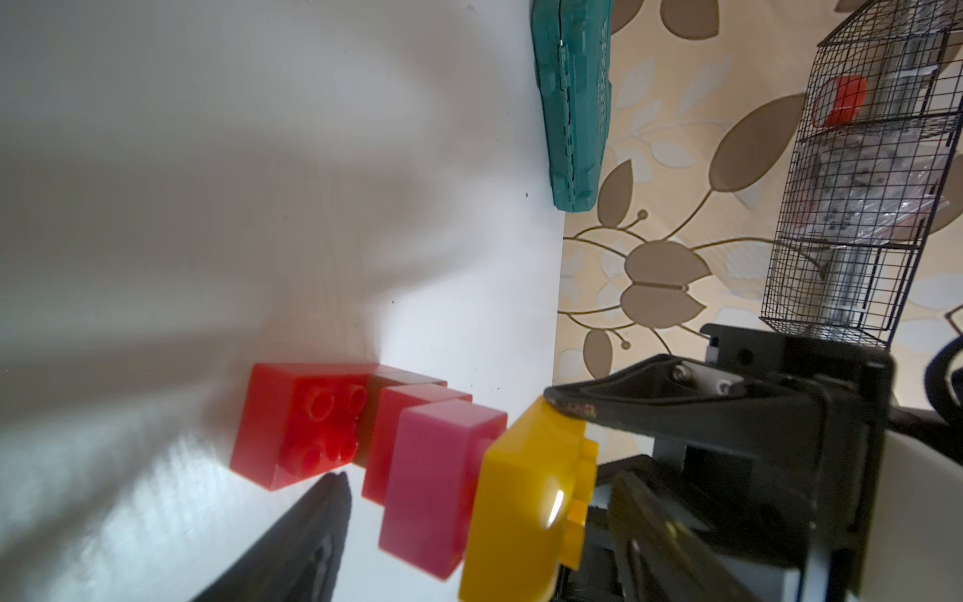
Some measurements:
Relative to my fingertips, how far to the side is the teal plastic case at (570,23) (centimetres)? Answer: Probably 7.8 cm right.
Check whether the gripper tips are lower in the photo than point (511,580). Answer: No.
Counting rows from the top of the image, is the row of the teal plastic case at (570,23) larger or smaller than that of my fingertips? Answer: The row number is smaller for the teal plastic case at (570,23).
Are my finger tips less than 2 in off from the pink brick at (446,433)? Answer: Yes
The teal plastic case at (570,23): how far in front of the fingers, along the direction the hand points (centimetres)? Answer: Something like 29.9 cm.
